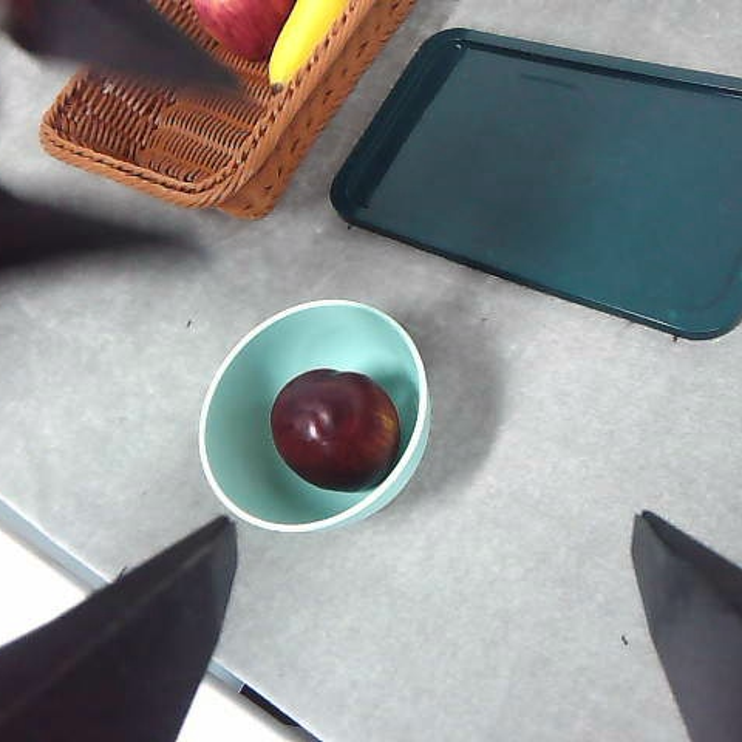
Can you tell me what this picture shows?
A grey tabletop holds a light teal bowl with a dark red fruit inside, a dark teal tray, and a brown basket with a red fruit and something yellow in it, with dark gripper parts around the edges.
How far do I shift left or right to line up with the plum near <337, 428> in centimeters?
left: 4.6 centimeters
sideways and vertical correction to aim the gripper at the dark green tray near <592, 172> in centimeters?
right: 9.3 centimeters, up: 3.1 centimeters
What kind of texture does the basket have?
The basket has a woven, wicker-like texture.
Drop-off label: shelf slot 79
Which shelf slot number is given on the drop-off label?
The label gives shelf slot 79.
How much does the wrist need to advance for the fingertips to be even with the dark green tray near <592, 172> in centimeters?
32.2 centimeters
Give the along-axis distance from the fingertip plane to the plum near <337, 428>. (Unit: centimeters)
19.0 centimeters
